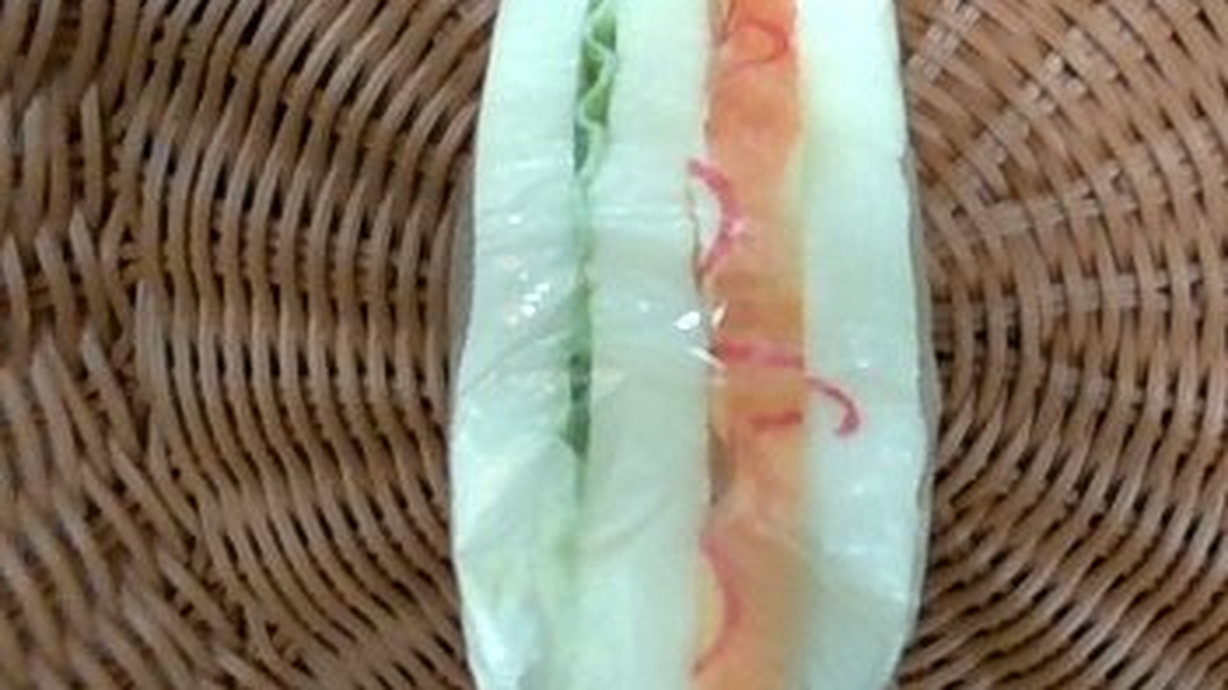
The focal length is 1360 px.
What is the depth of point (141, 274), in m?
0.223
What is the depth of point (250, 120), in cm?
21.7
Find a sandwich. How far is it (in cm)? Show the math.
Location: (701, 467)
Opposite edges: (449, 451), (928, 451)
Size in the image = 928 − 449 = 479 px
Real size ≈ 4.8 cm
Depth = focal length × real size / size in the image = 1360 × 4.8 / 479 = 13.6 cm
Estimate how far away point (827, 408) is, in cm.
13.4
